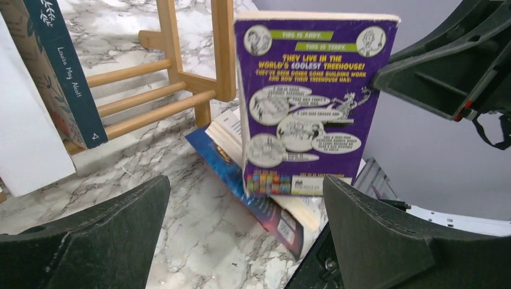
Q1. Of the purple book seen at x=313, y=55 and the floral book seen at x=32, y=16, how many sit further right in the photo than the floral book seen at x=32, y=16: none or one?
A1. one

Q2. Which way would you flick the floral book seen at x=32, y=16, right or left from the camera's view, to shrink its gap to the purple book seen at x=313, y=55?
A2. right

